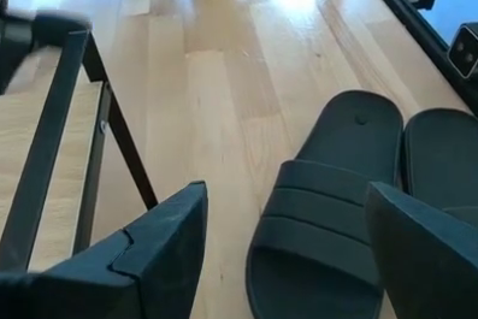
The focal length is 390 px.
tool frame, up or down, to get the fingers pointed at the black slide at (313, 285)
down

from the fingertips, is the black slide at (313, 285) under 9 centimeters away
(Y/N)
N

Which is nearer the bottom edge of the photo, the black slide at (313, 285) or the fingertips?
the black slide at (313, 285)

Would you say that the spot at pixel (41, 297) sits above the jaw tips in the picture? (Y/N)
N

